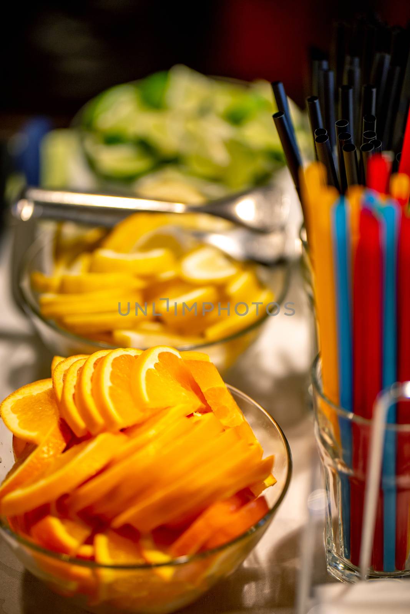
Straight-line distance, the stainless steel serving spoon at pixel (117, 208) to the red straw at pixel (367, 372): 39.1 centimetres.
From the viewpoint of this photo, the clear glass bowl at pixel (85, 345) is 72.2 centimetres away.
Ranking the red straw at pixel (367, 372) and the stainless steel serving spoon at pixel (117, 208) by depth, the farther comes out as the stainless steel serving spoon.
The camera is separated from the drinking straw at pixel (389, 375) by 53.3 centimetres.
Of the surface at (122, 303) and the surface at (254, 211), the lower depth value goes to the surface at (122, 303).
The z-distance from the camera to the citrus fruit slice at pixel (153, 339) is 73.8 centimetres.
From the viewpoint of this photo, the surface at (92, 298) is 74.5 centimetres away.
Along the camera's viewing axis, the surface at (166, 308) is 75.2 centimetres out.
